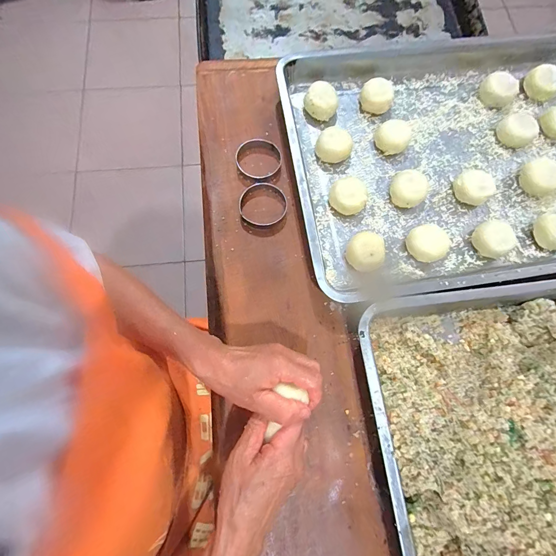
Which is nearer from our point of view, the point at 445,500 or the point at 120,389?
the point at 120,389

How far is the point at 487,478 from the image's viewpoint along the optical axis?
293mm

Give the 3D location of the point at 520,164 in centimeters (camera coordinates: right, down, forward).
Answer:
(37.1, -17.4, 46.9)

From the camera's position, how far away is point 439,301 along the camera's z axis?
1.231 ft

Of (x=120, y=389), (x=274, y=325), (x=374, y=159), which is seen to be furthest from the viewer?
(x=374, y=159)

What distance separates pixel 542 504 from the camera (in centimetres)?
27.6

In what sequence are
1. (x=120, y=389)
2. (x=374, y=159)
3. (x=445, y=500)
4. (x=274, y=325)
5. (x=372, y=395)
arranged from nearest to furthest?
1. (x=120, y=389)
2. (x=445, y=500)
3. (x=372, y=395)
4. (x=274, y=325)
5. (x=374, y=159)

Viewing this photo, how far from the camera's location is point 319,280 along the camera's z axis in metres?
0.376

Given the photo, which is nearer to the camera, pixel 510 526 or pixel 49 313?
pixel 49 313

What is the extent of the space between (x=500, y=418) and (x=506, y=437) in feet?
0.056

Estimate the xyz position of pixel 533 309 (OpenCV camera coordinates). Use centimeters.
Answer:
(32.6, 4.0, 39.0)

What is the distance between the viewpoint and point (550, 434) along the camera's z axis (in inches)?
11.91

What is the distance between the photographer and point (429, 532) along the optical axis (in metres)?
0.304

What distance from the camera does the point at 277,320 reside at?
40.6cm

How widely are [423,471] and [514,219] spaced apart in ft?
1.235

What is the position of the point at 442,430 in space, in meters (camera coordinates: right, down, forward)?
(0.174, 0.161, 0.323)

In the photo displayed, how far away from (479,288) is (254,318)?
0.929 ft

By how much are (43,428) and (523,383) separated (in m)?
0.425

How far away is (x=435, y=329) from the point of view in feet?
1.305

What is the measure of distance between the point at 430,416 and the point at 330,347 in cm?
13.1

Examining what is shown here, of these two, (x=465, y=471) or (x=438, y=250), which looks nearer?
(x=465, y=471)

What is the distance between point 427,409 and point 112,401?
0.317 m

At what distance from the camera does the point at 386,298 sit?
1.258ft
